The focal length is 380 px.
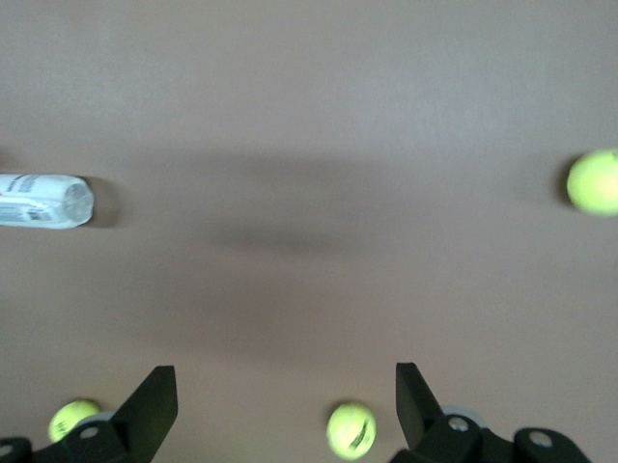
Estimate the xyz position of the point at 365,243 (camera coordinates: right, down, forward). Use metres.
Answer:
(0.071, 0.014, 0.493)

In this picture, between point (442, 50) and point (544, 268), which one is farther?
point (544, 268)

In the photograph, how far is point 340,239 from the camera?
0.50 metres

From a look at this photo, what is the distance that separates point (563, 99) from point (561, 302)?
9.78 inches

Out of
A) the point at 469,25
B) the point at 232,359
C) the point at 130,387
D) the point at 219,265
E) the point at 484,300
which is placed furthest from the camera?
the point at 130,387

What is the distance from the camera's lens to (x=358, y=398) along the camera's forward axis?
55.8cm

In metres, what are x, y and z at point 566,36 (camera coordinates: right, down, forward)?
(0.274, -0.212, 0.398)

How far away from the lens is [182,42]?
18.15 inches

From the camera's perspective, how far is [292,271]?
1.706 ft

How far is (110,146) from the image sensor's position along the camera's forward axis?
51.2 centimetres

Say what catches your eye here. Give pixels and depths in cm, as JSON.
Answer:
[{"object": "can", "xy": [42, 202], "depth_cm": 47.1}]

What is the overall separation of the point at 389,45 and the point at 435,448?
432 mm

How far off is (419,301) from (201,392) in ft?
1.23

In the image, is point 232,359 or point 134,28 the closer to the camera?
point 134,28

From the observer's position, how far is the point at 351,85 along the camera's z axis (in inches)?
17.48

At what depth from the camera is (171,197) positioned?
0.52 metres

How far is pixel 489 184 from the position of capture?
1.476ft

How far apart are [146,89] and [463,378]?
0.58m
